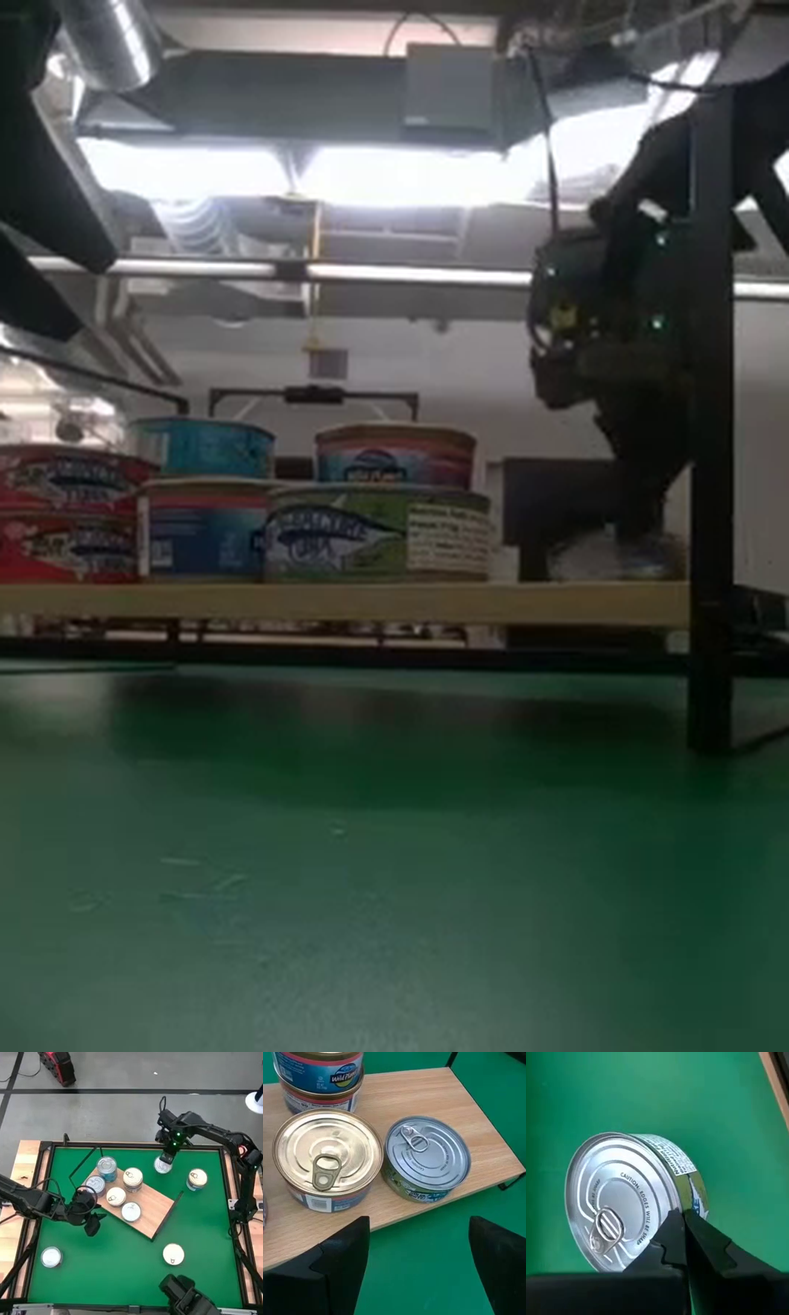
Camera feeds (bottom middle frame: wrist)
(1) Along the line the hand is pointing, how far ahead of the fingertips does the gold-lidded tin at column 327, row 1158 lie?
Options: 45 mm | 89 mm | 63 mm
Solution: 89 mm
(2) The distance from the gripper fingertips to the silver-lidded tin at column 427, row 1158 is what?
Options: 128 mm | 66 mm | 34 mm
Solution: 128 mm
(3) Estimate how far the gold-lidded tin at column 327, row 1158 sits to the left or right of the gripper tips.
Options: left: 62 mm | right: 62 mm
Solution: left: 62 mm
